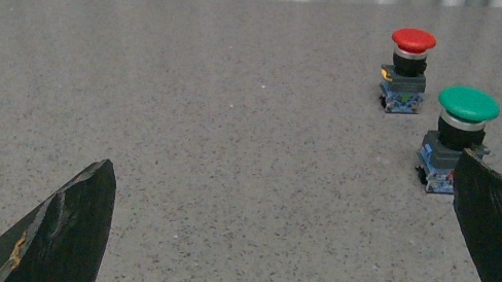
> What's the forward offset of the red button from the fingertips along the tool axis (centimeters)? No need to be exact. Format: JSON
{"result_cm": 25}
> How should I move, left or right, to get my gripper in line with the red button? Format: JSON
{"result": "right"}
